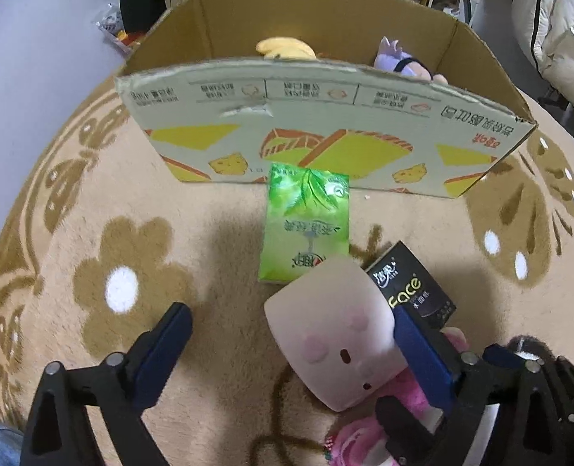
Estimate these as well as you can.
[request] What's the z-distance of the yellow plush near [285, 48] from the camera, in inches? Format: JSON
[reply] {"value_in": 6.9}
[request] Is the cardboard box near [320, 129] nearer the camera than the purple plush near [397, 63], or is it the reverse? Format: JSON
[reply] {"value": "cardboard box"}
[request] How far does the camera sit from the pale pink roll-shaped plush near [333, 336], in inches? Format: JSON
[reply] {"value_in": 4.1}
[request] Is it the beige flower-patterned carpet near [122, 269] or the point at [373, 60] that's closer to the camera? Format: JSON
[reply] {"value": "beige flower-patterned carpet near [122, 269]"}
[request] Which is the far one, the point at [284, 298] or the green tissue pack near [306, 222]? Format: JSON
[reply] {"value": "green tissue pack near [306, 222]"}
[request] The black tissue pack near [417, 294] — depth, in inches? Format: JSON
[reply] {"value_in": 5.7}
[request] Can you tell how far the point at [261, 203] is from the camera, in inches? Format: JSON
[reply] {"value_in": 7.5}
